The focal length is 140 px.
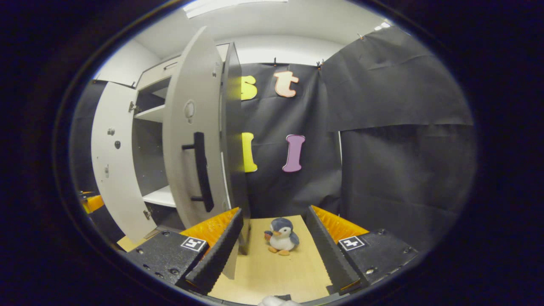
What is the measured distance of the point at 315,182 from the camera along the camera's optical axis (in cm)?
96.5

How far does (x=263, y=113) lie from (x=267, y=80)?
31.3cm

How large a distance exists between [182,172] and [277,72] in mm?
1061

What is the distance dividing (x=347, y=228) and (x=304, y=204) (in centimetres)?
96.6

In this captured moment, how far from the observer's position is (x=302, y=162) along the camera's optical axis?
0.95m

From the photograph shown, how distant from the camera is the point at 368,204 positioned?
58.4cm

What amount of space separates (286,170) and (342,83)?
2.622ft

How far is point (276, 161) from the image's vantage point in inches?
37.09

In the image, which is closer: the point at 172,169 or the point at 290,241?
the point at 172,169

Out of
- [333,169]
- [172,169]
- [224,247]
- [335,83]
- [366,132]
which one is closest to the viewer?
[224,247]

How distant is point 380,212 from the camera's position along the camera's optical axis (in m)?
0.50

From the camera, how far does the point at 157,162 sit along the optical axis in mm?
563

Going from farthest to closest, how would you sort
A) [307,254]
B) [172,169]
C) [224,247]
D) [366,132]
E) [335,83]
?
1. [335,83]
2. [366,132]
3. [307,254]
4. [172,169]
5. [224,247]

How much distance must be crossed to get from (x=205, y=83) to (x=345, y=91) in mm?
810

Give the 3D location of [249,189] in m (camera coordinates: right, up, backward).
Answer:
(-0.163, -0.274, -0.948)

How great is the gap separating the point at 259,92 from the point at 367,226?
1.25m

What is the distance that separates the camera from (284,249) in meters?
0.48

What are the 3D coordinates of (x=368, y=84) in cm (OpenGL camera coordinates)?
(51.2, 43.5, -48.7)

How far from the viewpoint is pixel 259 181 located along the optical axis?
948 millimetres

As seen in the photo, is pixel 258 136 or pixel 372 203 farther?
pixel 258 136

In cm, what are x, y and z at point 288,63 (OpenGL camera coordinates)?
(13.5, 88.6, -88.1)

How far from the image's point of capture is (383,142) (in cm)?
50.5
